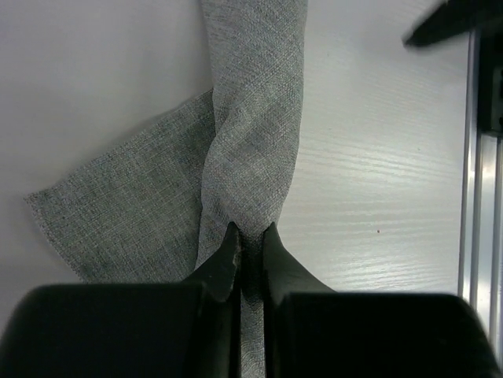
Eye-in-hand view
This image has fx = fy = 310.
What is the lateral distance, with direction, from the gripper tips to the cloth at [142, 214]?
5.1 cm left
